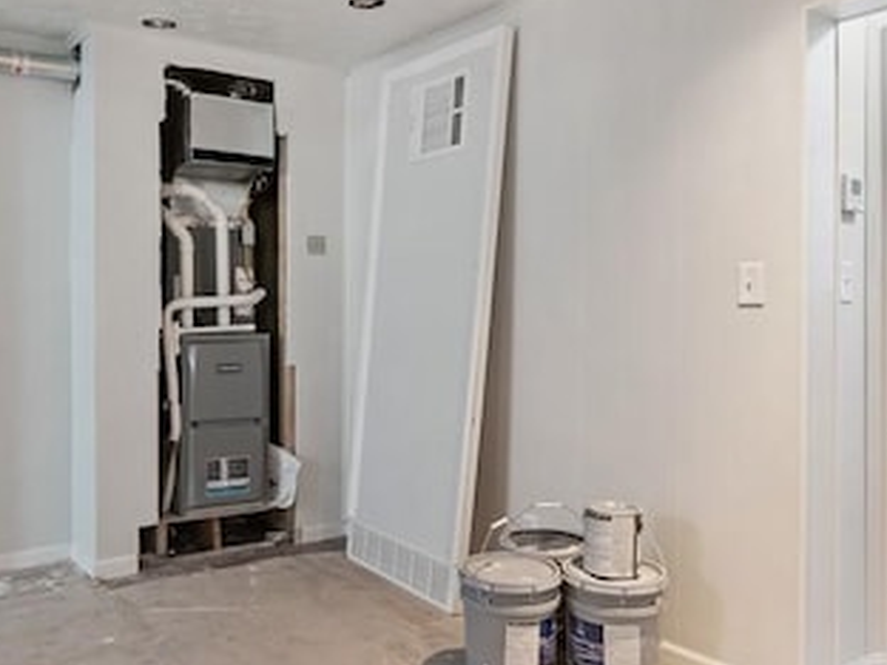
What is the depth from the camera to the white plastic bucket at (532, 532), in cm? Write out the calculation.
Opposite edges: (490, 522), (583, 541)
Real span across the line of sight: about 34.4 cm
Span in the image = sqrt((583 - 490)^2 + (541 - 522)^2) = 95 px
Focal length: about 850 px
Depth = focal length * real span / span in the image = 850 * 34.4 / 95 = 307.8 cm
